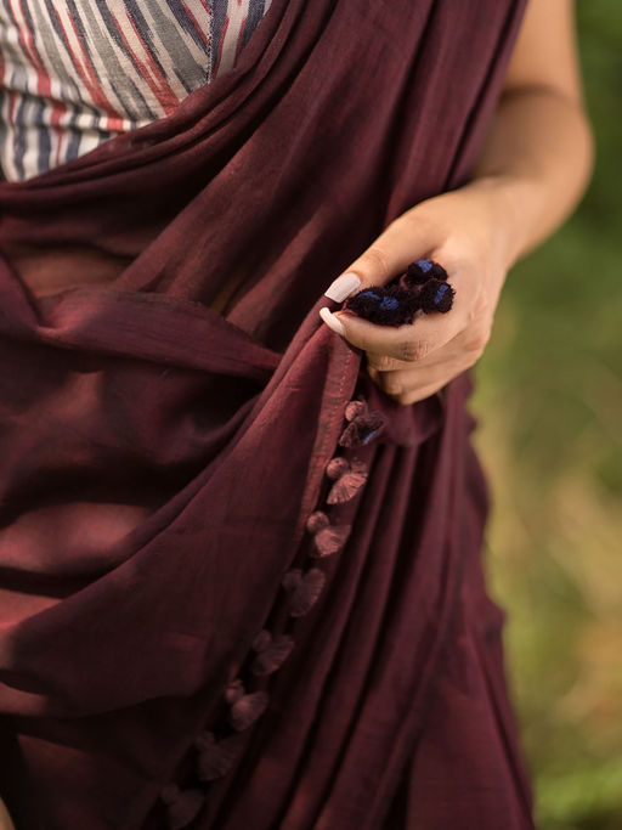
- viewer distance to the maroon tassel seen at (215, 755): 0.731 metres
- viewer distance to the spot at pixel (309, 614): 0.735 metres
- viewer distance to the spot at pixel (58, 397): 0.708 metres
